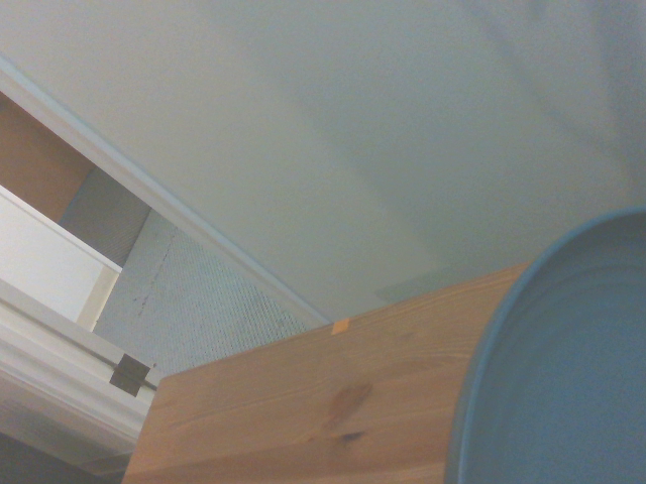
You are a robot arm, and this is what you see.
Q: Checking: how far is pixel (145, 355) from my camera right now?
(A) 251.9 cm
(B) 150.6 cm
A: A
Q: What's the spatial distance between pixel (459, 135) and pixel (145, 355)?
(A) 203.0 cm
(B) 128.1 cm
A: A
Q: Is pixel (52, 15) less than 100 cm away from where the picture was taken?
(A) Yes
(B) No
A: A
